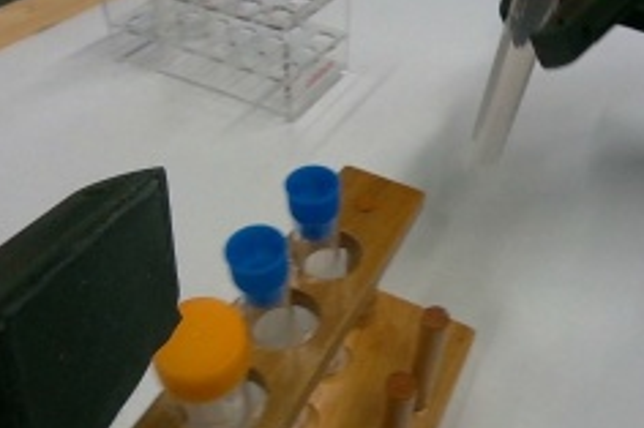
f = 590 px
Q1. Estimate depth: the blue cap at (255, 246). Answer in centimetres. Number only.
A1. 15.6

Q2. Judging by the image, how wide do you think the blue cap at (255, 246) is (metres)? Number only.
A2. 0.014

